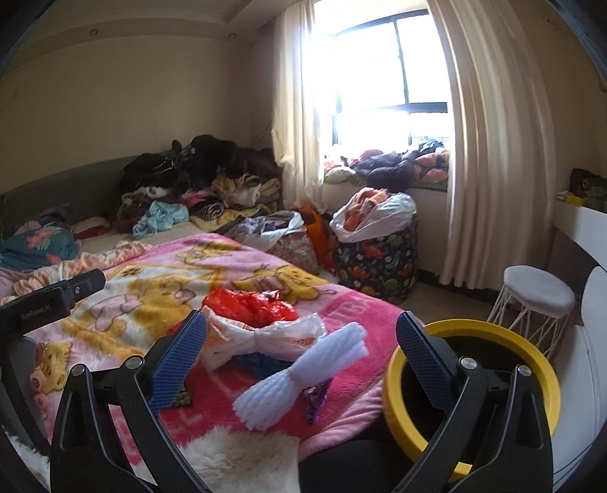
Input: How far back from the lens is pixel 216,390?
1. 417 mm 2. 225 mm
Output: 2.
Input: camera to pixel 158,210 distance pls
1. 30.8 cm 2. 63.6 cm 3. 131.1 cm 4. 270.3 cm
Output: 3.
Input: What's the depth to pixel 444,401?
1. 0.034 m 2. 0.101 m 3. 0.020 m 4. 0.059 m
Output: 4.
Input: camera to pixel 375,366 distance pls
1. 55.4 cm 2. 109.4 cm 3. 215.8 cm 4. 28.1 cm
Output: 4.
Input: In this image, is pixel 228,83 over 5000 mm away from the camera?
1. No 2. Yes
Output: 1.
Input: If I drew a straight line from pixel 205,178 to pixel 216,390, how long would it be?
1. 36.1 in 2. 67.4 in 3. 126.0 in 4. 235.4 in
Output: 2.
